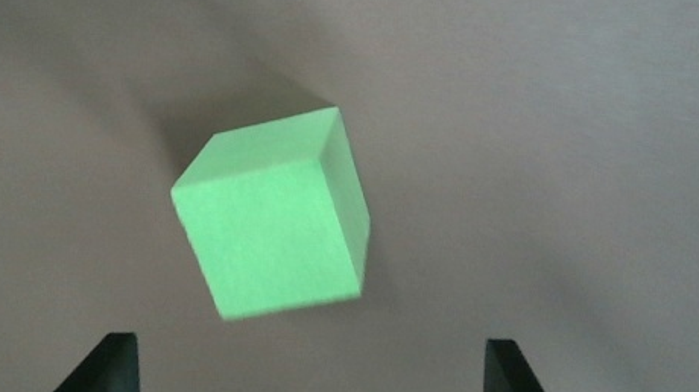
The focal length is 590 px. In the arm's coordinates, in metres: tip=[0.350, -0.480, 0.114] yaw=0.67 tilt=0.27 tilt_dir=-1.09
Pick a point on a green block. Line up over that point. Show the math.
Green block: at (272, 210)
Where the gripper would land: (326, 277)
Offset right in the picture ≈ -0.018 m
Offset up in the picture ≈ 0.024 m
Picture right, in the arm's axes = (cos(yaw), sin(yaw)) = (cos(0.67), sin(0.67)) = (0.784, 0.621)
Picture up, in the arm's axes = (-sin(yaw), cos(yaw)) = (-0.621, 0.784)
Move = offset right × picture right + offset up × picture up = -0.018 × (0.784, 0.621) + 0.024 × (-0.621, 0.784) = (-0.029, 0.008) m
Goal = tip + move = (0.350, -0.480) + (-0.029, 0.008) = (0.321, -0.472) m
Distance to move = √((-0.029)² + 0.008²) = 0.030 m
Lined up before the move (within 0.02 m)? 0.030 ≥ 0.02, so no
